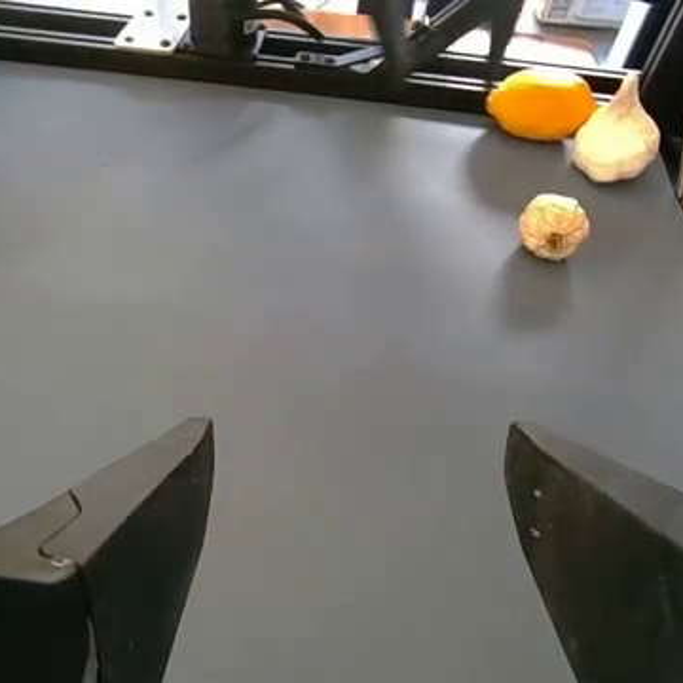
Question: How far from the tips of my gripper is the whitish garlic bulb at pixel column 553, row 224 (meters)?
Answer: The gap is 0.304 m.

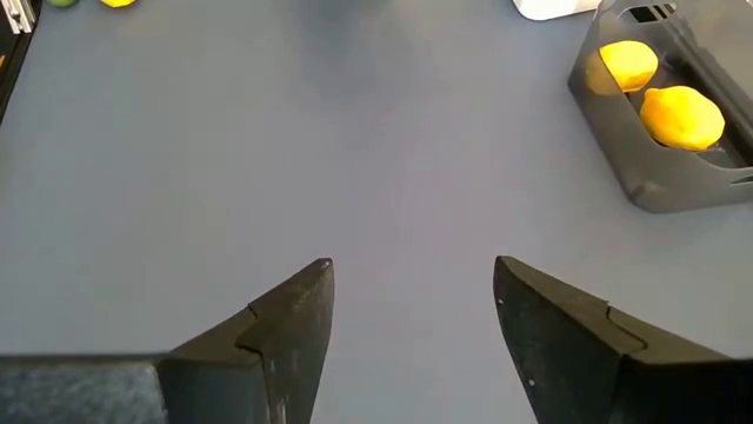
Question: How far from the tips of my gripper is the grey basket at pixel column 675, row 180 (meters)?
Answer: The gap is 0.303 m.

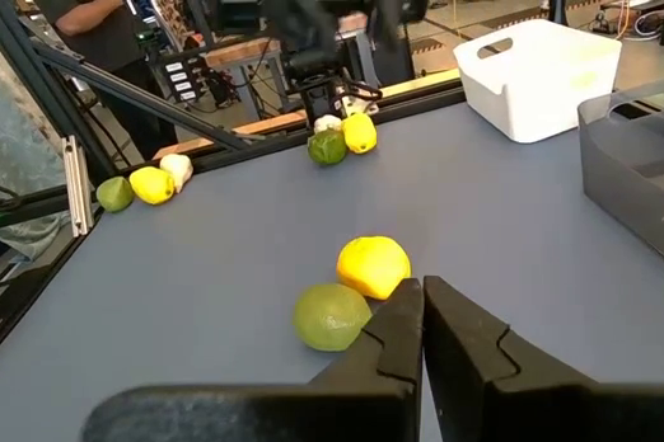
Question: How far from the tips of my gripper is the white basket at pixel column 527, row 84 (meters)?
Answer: The gap is 0.425 m.

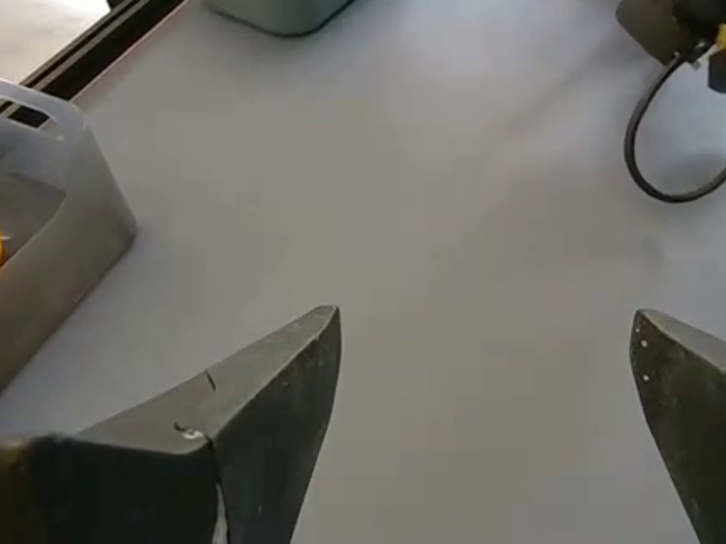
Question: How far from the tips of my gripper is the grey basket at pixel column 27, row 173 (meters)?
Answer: The gap is 0.362 m.

